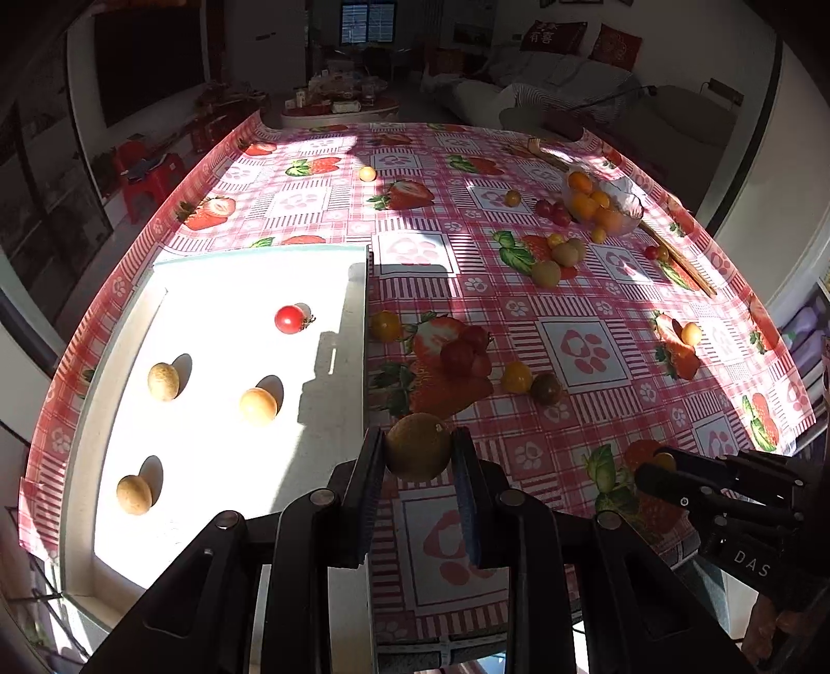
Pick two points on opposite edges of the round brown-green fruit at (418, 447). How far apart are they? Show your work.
Physical size ≈ 2.5 cm
Edge pixels: (418, 413), (418, 482)
Size in the image = 482 − 413 = 69 px
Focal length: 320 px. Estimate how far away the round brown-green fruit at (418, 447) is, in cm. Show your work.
Depth = focal length × physical size ÷ size in the image = 320 × 2.5 ÷ 69 = 11.6 cm
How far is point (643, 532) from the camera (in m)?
0.148
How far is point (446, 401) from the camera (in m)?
0.200
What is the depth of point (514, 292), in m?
0.264
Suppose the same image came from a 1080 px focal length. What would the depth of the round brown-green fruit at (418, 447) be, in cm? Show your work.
Depth = focal length × physical size ÷ size in the image = 1080 × 2.5 ÷ 69 = 39.1 cm
